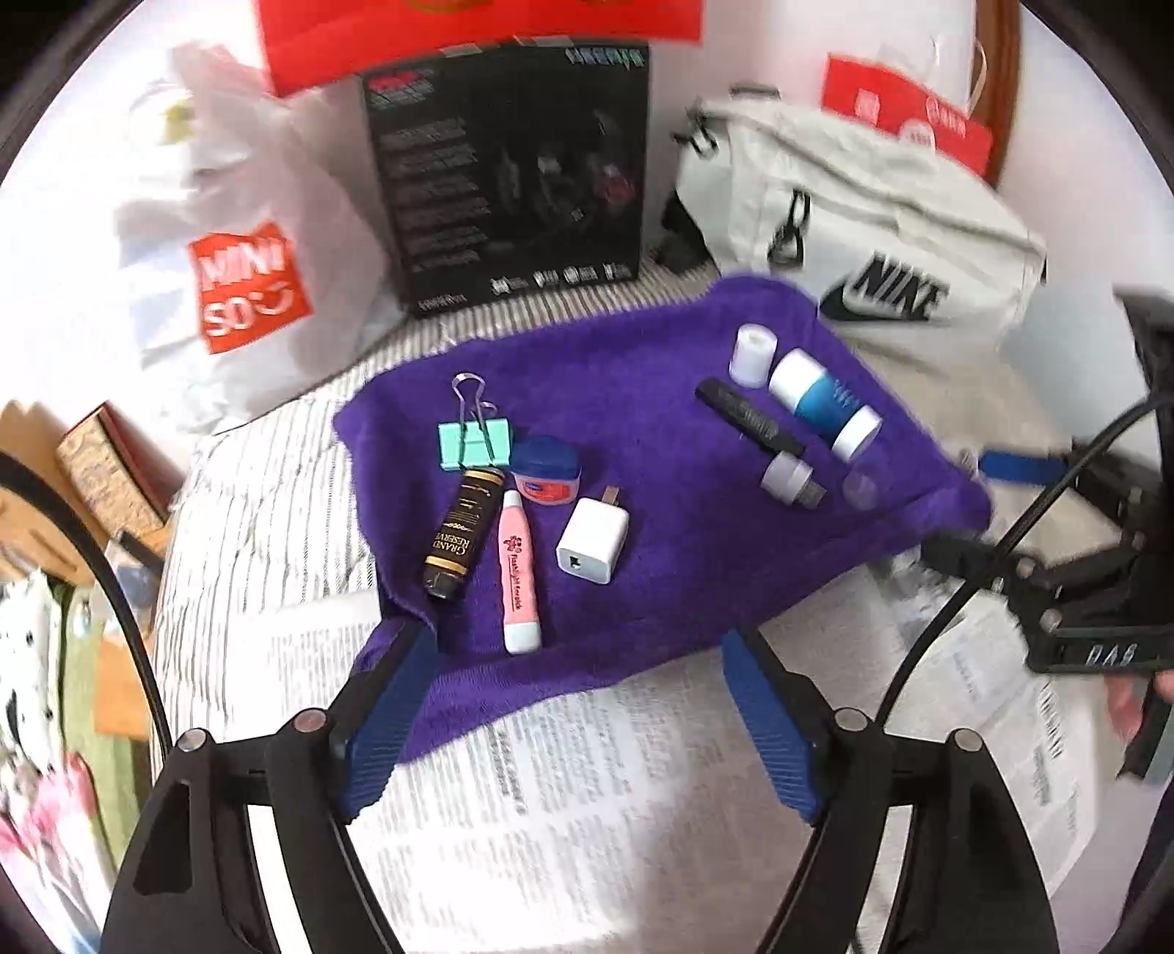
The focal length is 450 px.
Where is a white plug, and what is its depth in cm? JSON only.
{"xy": [593, 538], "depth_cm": 20.4}
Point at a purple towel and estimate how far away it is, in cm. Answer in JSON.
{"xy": [715, 555], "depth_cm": 22.6}
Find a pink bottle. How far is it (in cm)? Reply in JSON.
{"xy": [515, 551], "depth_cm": 21.8}
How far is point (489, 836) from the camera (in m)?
0.16
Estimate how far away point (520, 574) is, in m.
0.21
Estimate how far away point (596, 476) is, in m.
0.26
